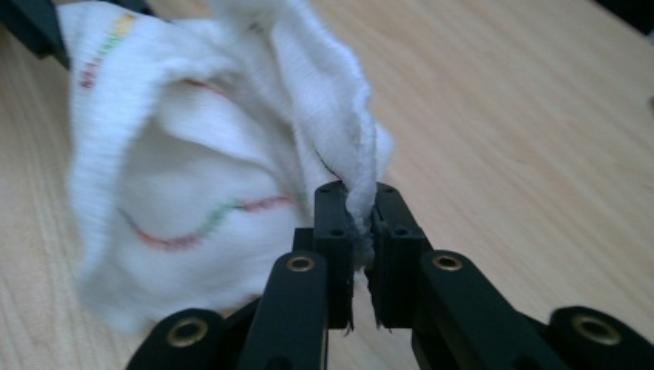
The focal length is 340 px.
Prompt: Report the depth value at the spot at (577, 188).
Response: Depth: 7.7 inches.

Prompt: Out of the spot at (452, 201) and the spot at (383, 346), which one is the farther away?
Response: The spot at (452, 201) is further away.

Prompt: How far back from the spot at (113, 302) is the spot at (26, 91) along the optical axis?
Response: That's about 2.2 inches.

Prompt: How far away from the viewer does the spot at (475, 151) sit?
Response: Its depth is about 7.7 inches.

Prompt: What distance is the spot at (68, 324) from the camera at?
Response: 4.5 inches.

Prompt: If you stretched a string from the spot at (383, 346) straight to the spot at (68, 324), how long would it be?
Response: The distance is about 4.5 inches.

